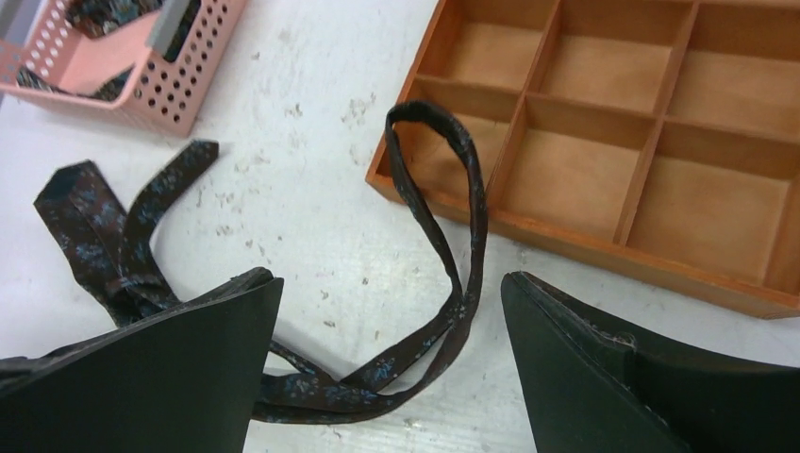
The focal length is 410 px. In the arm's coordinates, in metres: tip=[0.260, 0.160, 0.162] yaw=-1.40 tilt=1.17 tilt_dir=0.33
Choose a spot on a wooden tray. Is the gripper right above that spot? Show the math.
Wooden tray: pixel (628, 71)
Going straight down, the gripper lands at: (458, 303)
Gap right in the image ≈ 0.126 m
Gap up in the image ≈ 0.167 m
Image right, in the arm's axes = (cos(yaw), sin(yaw)) = (cos(-1.40), sin(-1.40)) = (0.170, -0.985)
Image up, in the arm's axes = (-sin(yaw), cos(yaw)) = (0.985, 0.170)
Move = gap right × image right + gap up × image up = 0.126 × (0.170, -0.985) + 0.167 × (0.985, 0.170) = (0.186, -0.096) m
New position = tip + move = (0.260, 0.160) + (0.186, -0.096) = (0.446, 0.064) m
Distance to move = √(0.186² + (-0.096)²) = 0.209 m
Lined up (within 0.02 m)? 0.209 ≥ 0.02, so no
